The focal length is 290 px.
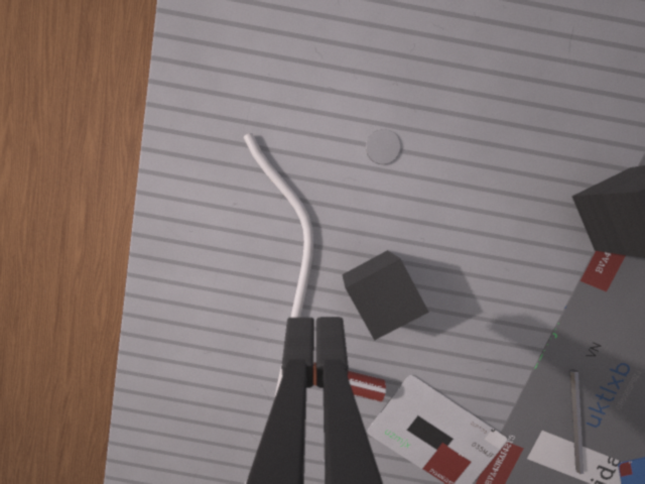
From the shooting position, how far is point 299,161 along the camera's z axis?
0.617 ft

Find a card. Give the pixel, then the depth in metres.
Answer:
(435,434), 0.205 metres

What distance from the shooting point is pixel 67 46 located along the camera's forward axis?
2.486 ft

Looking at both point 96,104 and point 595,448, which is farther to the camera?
point 96,104

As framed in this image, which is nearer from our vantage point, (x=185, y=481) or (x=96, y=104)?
(x=185, y=481)

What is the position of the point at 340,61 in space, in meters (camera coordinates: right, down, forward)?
(0.011, -0.114, 0.181)

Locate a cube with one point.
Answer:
(384, 293)

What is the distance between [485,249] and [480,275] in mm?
18

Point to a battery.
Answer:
(364,385)

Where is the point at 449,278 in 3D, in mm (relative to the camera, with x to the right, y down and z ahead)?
(86, 25, 195)

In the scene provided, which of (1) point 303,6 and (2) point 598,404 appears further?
(2) point 598,404

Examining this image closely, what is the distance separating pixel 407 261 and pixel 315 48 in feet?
0.49

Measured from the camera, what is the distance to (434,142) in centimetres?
18.5

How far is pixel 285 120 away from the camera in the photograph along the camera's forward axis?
185mm

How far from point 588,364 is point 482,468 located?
0.10 meters

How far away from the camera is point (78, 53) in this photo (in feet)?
2.49

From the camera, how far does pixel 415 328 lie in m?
0.20

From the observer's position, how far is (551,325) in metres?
0.20

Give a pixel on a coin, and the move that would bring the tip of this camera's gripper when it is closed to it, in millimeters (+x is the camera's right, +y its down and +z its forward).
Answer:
(382, 146), offset (41, -93, 77)

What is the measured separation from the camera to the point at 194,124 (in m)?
0.19

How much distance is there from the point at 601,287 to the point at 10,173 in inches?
48.40
